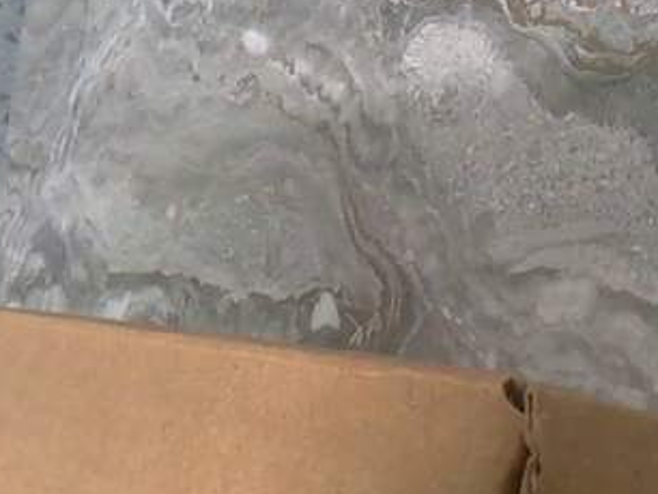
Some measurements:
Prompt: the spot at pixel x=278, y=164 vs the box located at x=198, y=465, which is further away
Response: spot at pixel x=278, y=164

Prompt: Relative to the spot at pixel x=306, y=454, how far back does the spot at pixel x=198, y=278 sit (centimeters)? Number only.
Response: 38.4

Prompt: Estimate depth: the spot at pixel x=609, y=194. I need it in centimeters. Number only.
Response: 26.5

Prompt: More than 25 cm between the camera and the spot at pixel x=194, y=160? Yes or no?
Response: Yes

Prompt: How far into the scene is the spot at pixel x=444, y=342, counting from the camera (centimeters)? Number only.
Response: 31.2

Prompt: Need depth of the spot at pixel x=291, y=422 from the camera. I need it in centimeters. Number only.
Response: 10.2

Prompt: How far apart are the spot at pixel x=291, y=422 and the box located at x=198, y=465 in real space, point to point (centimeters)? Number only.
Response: 2.1

